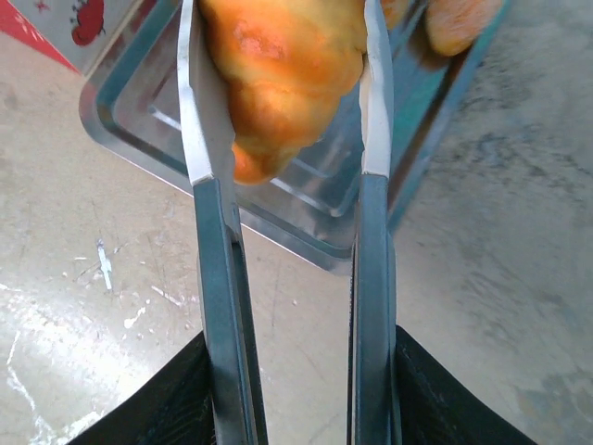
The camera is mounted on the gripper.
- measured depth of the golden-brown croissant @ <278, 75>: 11.8cm
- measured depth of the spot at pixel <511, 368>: 30.0cm
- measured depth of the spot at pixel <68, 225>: 26.9cm
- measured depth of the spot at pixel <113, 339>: 26.5cm
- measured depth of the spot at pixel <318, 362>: 28.1cm
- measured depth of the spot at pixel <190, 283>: 27.6cm
